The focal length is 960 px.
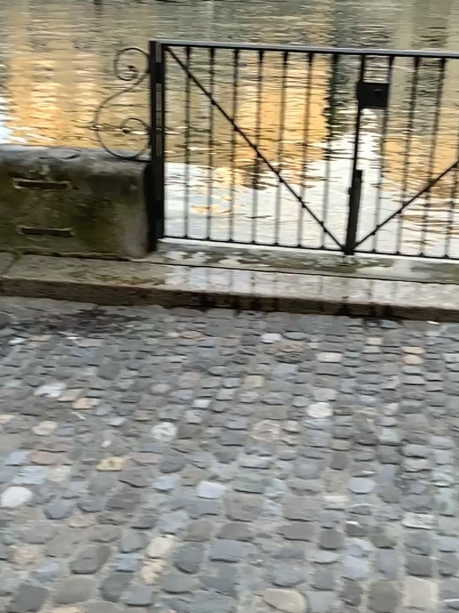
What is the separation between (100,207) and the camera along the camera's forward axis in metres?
4.78

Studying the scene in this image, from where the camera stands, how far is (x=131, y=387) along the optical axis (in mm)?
3576

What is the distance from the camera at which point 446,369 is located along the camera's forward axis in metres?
3.75

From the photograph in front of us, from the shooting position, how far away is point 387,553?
254 cm

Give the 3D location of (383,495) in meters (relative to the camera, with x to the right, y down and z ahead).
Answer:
(0.46, 0.56, 2.83)

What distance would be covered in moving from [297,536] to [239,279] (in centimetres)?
213

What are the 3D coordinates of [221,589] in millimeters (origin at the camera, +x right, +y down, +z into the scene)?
(-20, 710, 2384)

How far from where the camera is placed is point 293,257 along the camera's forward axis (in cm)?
480

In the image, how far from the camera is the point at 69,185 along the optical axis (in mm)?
4788

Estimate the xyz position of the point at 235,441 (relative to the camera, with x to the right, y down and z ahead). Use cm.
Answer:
(2, 45, 316)

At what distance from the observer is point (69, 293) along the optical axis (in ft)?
14.9

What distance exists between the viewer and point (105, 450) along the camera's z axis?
3.10m

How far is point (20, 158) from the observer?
479 centimetres
